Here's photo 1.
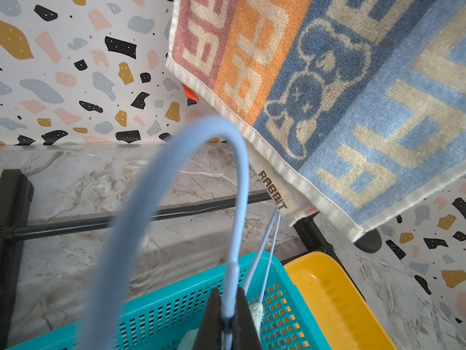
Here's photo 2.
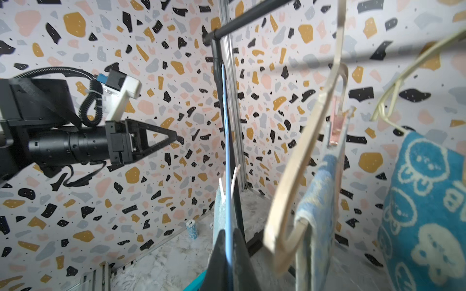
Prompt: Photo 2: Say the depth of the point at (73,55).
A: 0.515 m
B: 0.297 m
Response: A

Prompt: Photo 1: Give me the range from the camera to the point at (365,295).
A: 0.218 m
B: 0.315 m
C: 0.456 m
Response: C

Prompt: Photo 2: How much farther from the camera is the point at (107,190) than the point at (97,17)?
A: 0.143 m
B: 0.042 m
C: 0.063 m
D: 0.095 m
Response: D

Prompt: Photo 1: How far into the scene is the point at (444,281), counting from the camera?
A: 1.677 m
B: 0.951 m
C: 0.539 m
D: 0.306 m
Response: C

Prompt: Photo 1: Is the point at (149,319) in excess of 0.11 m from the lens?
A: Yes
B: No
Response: A

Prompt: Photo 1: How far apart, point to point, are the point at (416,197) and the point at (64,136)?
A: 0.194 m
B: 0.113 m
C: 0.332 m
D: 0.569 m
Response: D

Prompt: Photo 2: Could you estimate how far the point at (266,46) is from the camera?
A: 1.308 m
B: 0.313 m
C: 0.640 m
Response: C

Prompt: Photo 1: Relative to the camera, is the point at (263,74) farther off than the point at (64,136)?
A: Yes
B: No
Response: B

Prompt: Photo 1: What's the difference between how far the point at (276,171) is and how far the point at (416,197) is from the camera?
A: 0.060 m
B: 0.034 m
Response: A

